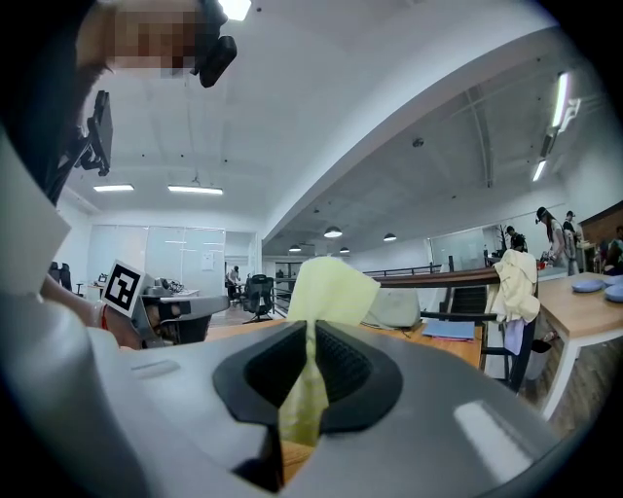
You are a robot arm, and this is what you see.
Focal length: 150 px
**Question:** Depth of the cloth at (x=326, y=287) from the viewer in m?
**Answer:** 0.11 m

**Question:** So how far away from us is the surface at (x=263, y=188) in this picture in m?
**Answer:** 3.85 m

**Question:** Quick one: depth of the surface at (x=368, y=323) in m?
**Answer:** 0.69 m

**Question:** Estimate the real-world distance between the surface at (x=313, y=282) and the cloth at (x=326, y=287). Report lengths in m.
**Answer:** 0.01 m

